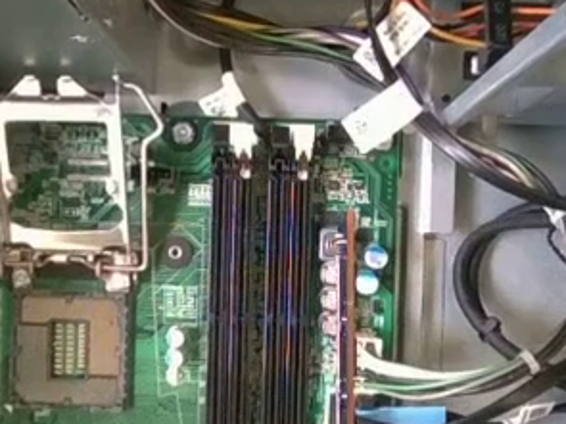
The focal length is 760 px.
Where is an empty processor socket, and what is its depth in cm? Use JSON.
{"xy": [70, 330], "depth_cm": 27.7}
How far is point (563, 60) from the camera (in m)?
0.185
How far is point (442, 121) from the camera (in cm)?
25.3
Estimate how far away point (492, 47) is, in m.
0.252
